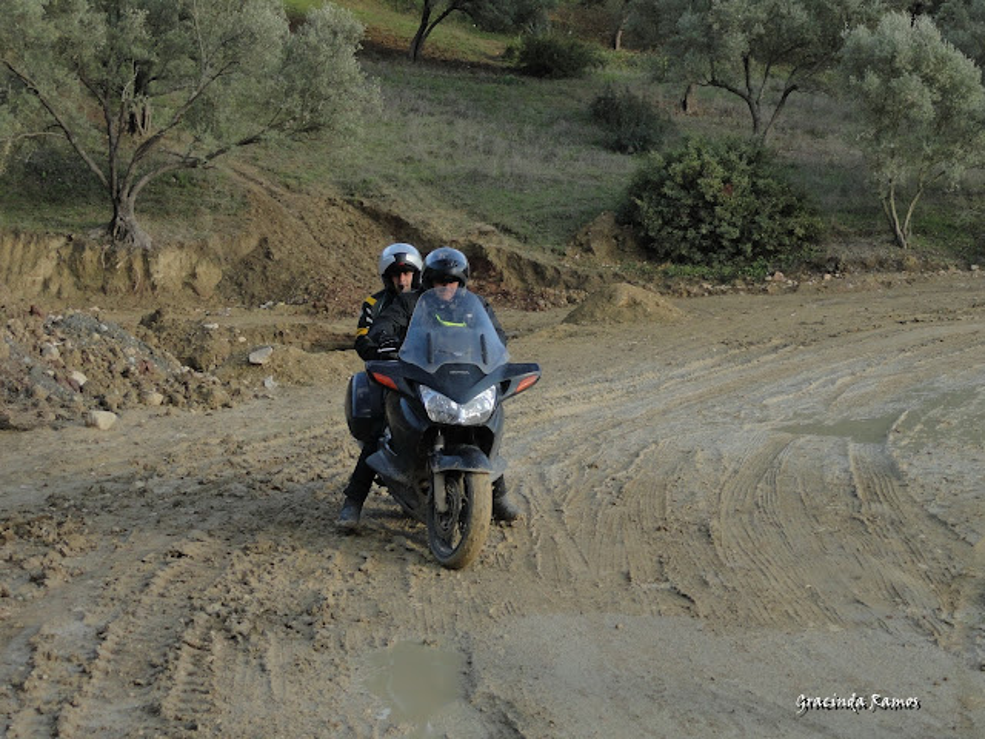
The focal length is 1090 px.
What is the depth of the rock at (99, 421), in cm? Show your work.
Endpoints: (85, 416), (117, 420)
True span ≈ 30.4 cm
Apparent span = sqrt((117 - 85)^2 + (420 - 416)^2) = 32 px
Depth = focal length * true span / apparent span = 1090 * 30.4 / 32 = 1035.5 cm
